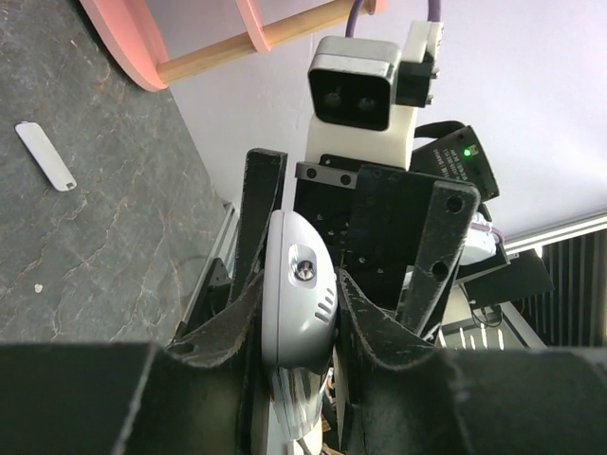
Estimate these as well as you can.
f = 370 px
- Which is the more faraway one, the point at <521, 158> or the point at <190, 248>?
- The point at <521, 158>, I'd say.
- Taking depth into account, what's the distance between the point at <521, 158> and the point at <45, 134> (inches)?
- Looks like 31.8 inches.
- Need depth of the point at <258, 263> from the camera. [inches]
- I'd say 7.5 inches.
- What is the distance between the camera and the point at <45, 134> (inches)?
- Estimated at 12.8 inches.
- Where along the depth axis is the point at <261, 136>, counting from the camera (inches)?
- That's 28.7 inches.
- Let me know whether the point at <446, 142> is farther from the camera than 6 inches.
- Yes
